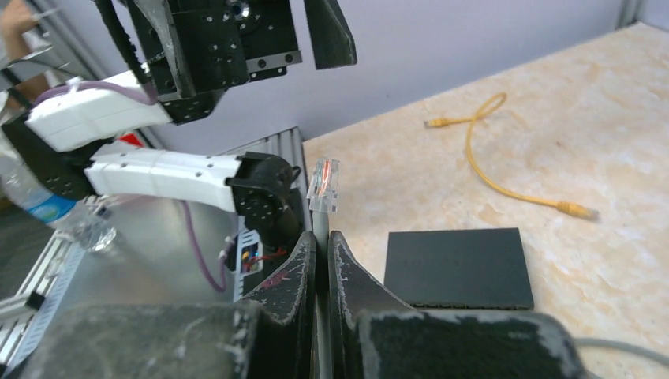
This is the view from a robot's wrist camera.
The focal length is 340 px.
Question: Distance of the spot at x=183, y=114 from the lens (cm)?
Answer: 35.2

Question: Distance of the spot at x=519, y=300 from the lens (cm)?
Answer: 35.0

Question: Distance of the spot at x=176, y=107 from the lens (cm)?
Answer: 34.8

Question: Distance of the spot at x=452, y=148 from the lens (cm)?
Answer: 57.5

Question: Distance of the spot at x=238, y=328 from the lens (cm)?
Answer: 3.2

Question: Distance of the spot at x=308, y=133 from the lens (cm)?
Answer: 78.4

